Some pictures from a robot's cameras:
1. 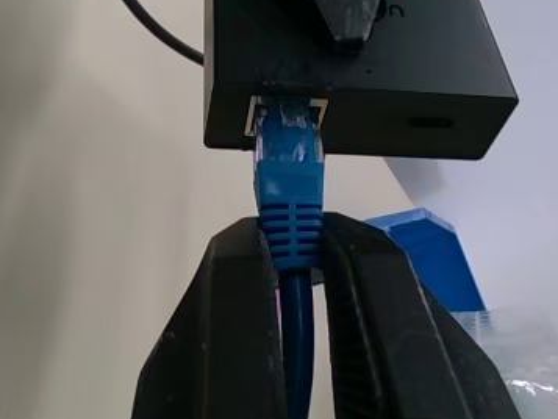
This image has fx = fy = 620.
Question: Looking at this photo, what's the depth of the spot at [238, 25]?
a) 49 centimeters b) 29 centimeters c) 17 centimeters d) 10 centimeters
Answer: d

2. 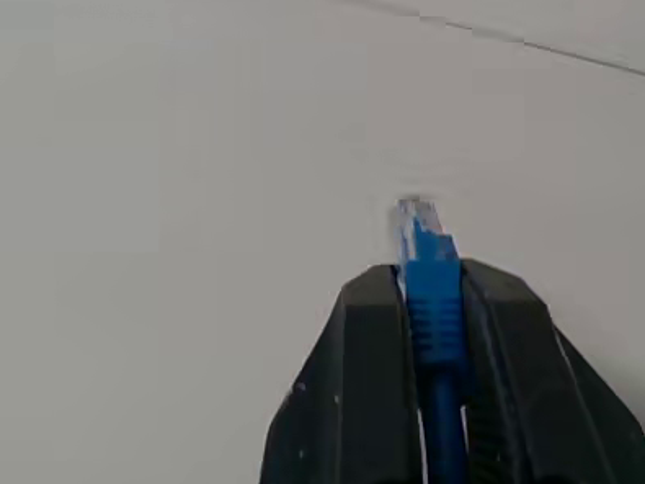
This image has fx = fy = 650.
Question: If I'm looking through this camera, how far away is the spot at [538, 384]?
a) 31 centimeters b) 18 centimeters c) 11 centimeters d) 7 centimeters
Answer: d

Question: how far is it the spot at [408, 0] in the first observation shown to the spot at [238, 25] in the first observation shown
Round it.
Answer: 3 centimeters.

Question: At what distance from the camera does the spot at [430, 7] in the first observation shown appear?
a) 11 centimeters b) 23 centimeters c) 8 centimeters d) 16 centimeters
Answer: a

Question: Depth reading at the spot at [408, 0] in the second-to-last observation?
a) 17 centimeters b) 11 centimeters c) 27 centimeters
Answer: b

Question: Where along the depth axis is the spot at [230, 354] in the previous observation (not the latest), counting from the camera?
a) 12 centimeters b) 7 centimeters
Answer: b

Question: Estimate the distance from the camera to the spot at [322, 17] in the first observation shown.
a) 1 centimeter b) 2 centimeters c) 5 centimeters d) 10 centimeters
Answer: d

